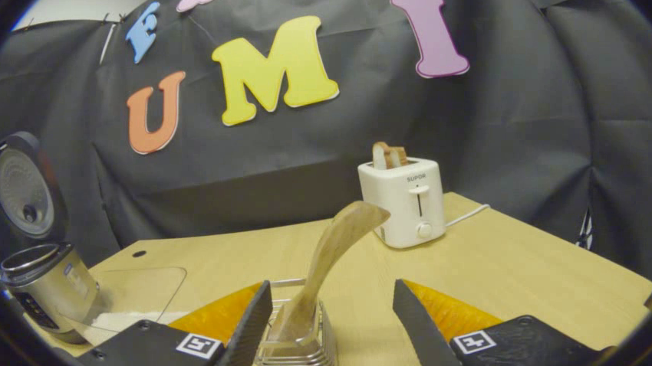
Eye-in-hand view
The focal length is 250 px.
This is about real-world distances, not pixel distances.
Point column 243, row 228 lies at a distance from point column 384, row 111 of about 55.8 centimetres.
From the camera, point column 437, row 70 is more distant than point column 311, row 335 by 38.6 centimetres.
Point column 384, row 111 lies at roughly 59.6 centimetres from the camera.
